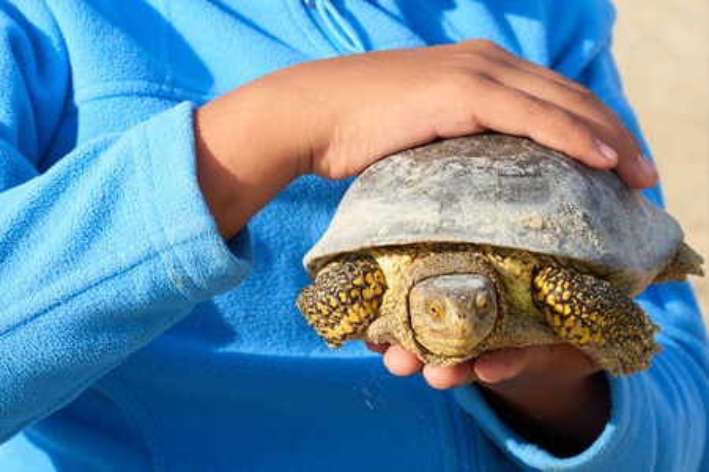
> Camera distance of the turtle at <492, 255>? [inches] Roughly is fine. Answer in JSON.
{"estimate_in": 17}
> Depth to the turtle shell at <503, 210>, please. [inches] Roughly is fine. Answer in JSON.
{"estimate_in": 17}
